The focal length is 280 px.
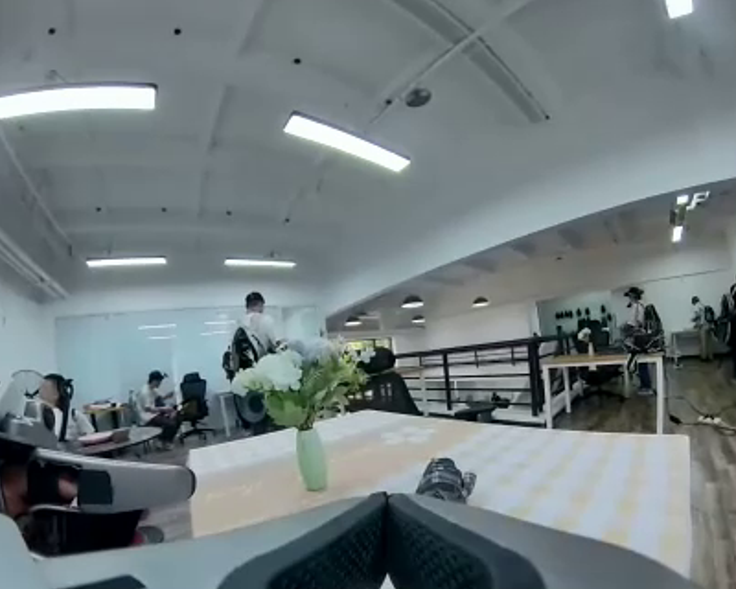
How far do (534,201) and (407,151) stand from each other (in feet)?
5.986

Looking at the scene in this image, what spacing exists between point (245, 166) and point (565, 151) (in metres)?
4.141

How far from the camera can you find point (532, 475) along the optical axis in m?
0.394

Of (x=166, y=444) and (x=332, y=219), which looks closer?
(x=166, y=444)

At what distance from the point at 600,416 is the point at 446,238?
10.456 feet

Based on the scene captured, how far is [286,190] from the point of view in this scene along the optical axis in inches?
181.19

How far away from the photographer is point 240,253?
5.956 meters

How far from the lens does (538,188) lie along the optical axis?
2.995 meters

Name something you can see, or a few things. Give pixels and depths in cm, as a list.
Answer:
- umbrella [446, 479]: 32.8 cm

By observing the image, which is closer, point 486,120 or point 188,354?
point 486,120

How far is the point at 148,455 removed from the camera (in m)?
3.228

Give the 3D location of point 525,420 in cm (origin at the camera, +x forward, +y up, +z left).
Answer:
(270.5, -140.4, -184.6)

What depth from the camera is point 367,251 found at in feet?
18.480

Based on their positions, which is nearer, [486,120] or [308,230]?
[486,120]

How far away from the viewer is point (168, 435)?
3.635 m

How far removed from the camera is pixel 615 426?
2064 mm

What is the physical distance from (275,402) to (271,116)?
3713 millimetres

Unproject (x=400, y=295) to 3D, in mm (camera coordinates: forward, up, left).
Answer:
(6398, -12, -737)
